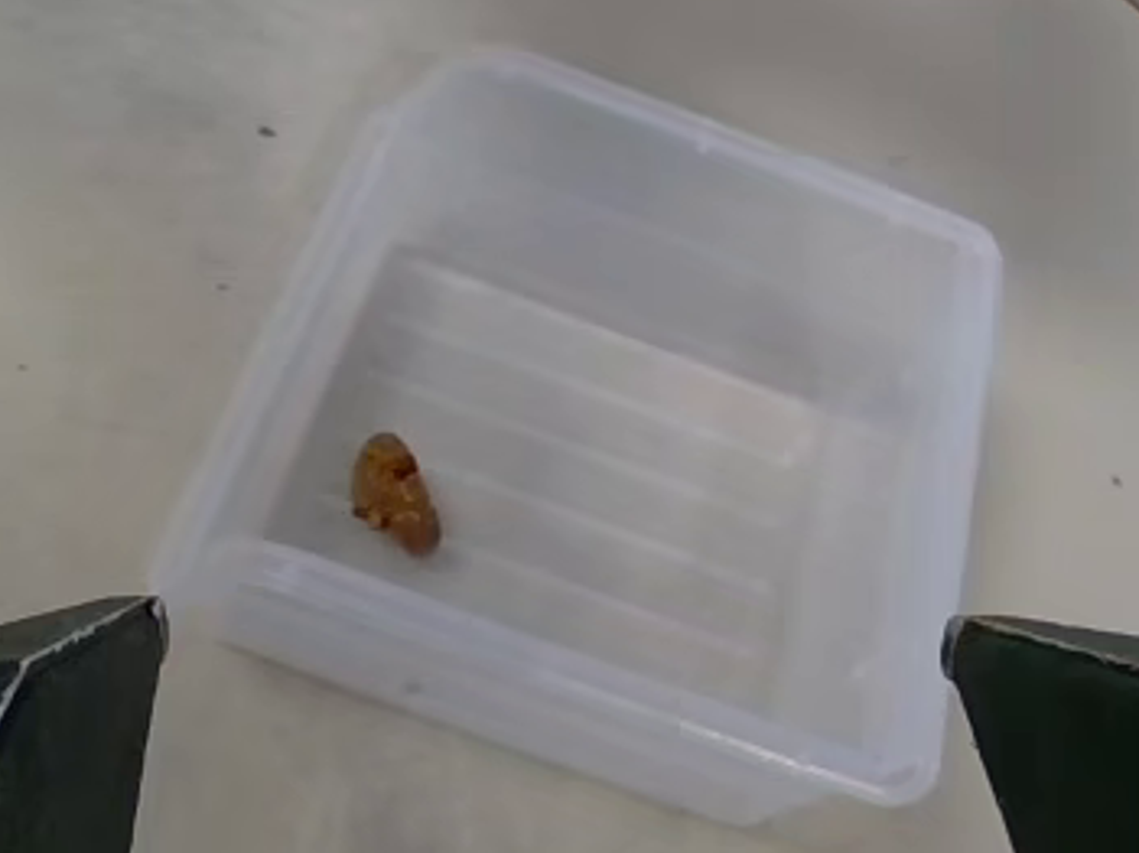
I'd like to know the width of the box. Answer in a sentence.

The box has a width of 12.1cm.

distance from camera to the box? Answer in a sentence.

The range from the camera to the box is 21.9cm.

